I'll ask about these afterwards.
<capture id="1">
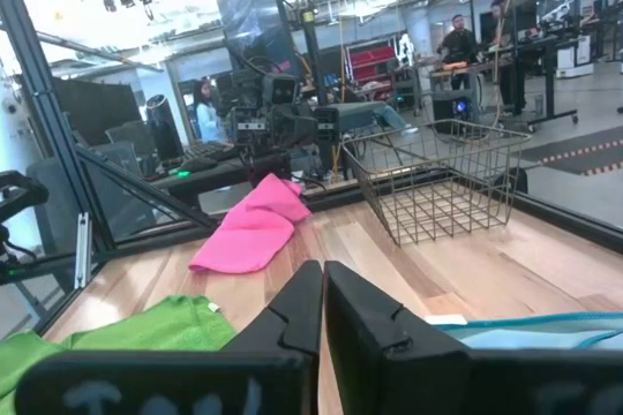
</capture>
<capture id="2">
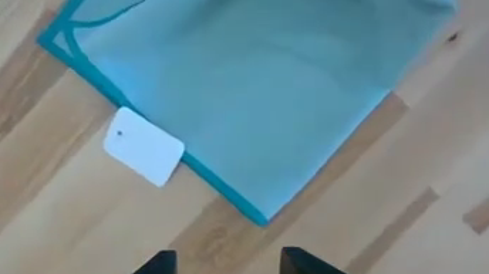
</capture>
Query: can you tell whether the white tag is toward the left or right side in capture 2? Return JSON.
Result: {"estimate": "left"}
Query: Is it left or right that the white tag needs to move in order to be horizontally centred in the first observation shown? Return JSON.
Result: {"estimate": "left"}
